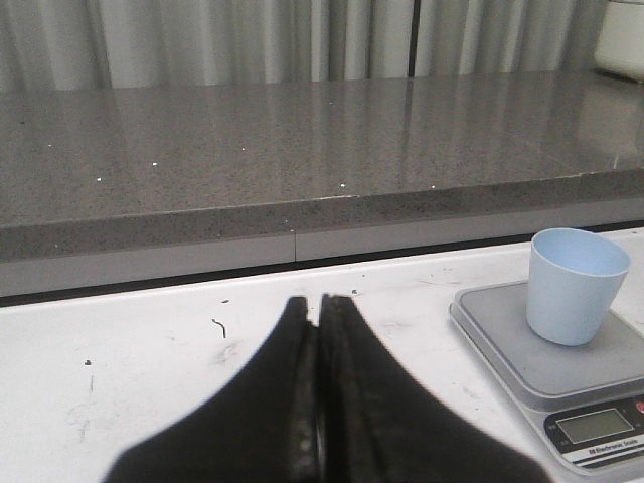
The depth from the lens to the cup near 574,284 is 0.396 m.
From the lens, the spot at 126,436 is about 0.395 m away.
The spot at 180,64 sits 1.135 m from the camera.
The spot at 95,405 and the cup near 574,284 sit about 0.409 m from each other.
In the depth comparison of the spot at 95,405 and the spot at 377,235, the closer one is the spot at 95,405.
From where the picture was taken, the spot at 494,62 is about 1.264 m away.
